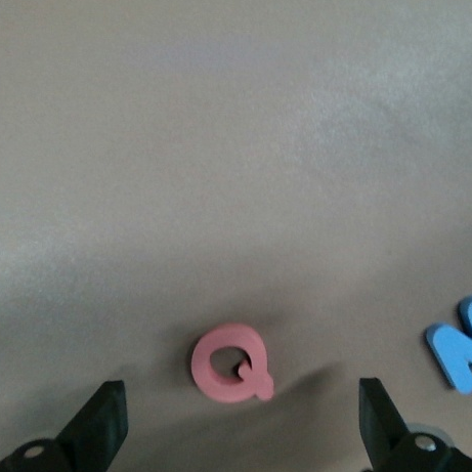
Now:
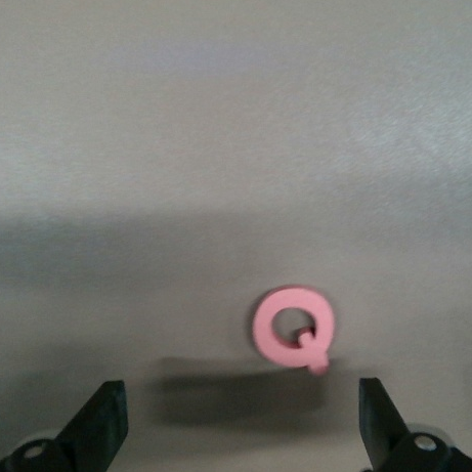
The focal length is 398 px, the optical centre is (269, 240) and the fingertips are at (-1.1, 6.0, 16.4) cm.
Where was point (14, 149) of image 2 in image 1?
out of view
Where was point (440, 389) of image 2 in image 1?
[389, 371]
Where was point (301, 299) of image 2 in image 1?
[226, 337]
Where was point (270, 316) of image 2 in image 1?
[206, 362]
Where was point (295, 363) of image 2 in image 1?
[243, 396]
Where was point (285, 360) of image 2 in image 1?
[233, 397]
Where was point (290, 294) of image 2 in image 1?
[215, 336]
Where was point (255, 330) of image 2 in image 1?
[195, 379]
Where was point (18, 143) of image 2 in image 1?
out of view
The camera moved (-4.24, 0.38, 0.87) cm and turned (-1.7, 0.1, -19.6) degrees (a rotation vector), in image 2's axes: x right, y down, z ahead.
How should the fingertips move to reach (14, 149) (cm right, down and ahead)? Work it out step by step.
In image 1: out of view, so can't triangulate
Estimated depth ~ 15.6 cm
Right of the camera = (x - centre x) * depth / focal length = (14 - 269) * 15.6 / 398 = -10.0 cm
Down from the camera = (y - centre y) * depth / focal length = (149 - 240) * 15.6 / 398 = -3.6 cm
Offset = (right, down, depth) - fingertips = (-10.0, -3.6, 15.6) - (-1.1, 6.0, 16.4) = (-8.9, -9.6, -0.8) cm
Between the fingers? no
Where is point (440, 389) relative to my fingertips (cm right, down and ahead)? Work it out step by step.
In image 1: (389, 371)
Lens distortion: small
Without the rotation = (389, 371) rotated by (1.7, -0.1, 19.6) degrees = (339, 390)
Parallax in x = 339 - 440 = -101 px
Pixels from centre = 339 - 269 = 70 px
Depth = (focal length * move right - pixels from centre * move ahead) / parallax = (398 * (-4.24) - 70 * 0.87) / (-101) = (-1687.52 - 60.9) / (-101) = -1748.42 / (-101) = 17.3 cm
Right of the camera = (x - centre x) * depth / focal length = (440 - 269) * 17.3 / 398 = 7.4 cm
Down from the camera = (y - centre y) * depth / focal length = (389 - 240) * 17.3 / 398 = 6.5 cm
Offset = (right, down, depth) - fingertips = (7.4, 6.5, 17.3) - (-1.1, 6.0, 16.4) = (8.5, 0.5, 0.9) cm
Between the fingers? no
